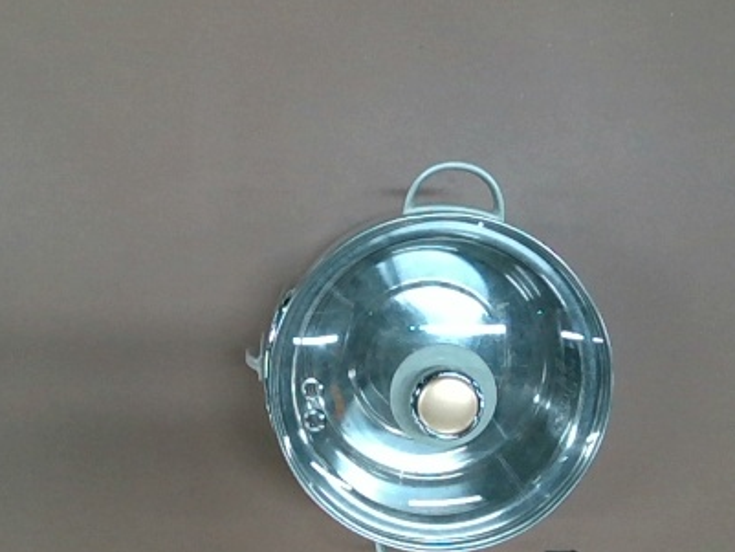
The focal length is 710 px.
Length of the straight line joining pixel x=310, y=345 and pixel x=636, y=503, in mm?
335 millimetres
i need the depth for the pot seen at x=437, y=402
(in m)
0.444 metres
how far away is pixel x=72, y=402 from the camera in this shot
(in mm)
622 millimetres
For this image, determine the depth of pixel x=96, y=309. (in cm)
61.8 centimetres
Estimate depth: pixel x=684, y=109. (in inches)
23.9 inches
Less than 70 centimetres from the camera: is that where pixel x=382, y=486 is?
yes
